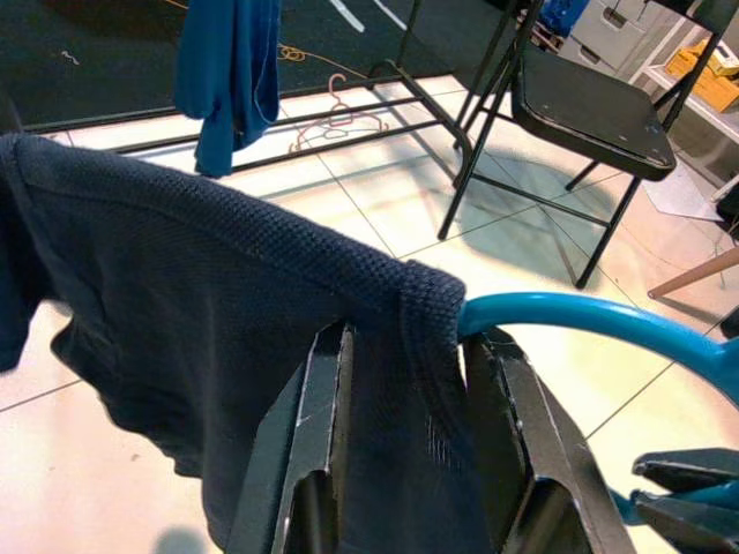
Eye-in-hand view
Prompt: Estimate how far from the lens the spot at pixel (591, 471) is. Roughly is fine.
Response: 7 centimetres

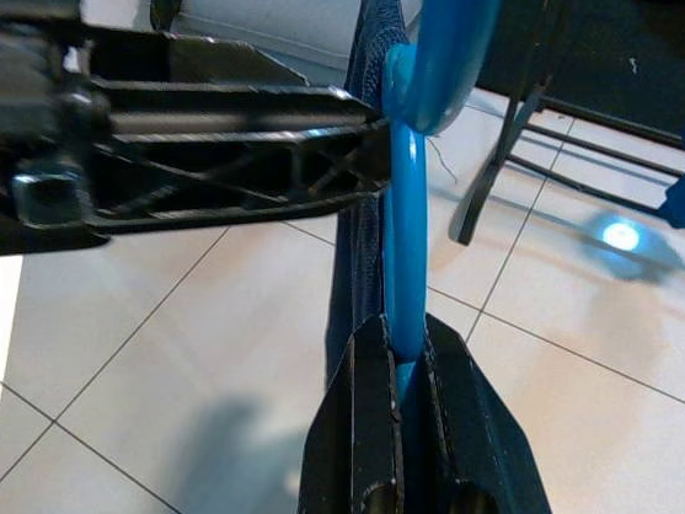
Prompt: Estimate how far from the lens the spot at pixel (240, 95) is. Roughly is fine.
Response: 8 centimetres

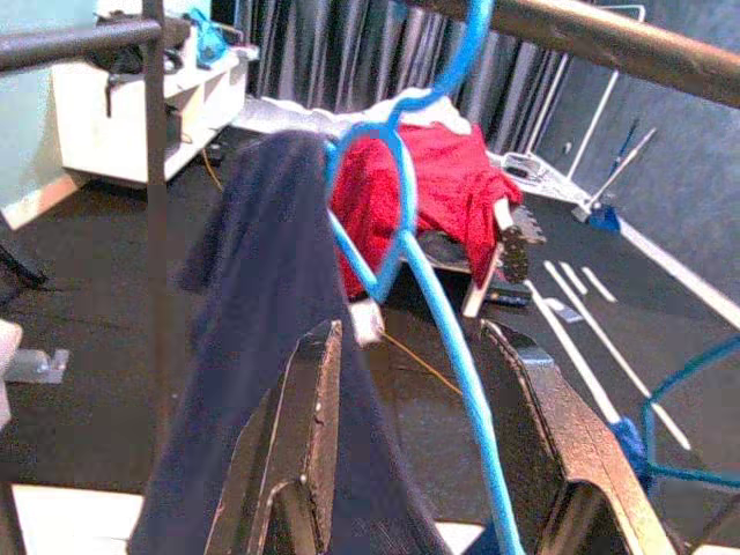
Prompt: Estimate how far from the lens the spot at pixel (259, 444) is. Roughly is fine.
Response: 7 centimetres

